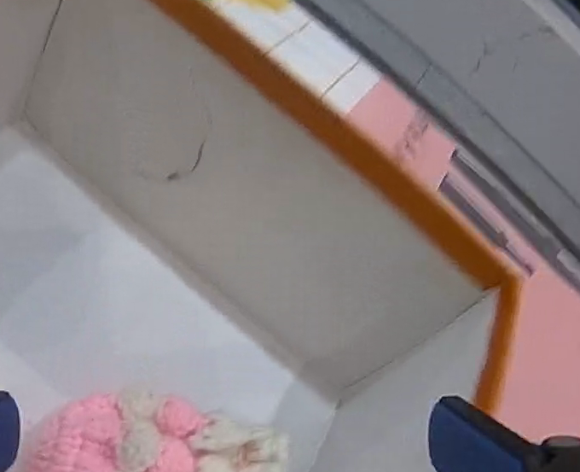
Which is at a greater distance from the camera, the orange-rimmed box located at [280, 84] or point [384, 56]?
Point [384, 56]

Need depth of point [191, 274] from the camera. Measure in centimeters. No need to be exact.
29 centimeters

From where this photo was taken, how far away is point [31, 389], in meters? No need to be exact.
0.22 meters

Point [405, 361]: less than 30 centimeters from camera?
Yes

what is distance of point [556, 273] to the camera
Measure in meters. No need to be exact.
0.49 meters

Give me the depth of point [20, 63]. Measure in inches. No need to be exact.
10 inches

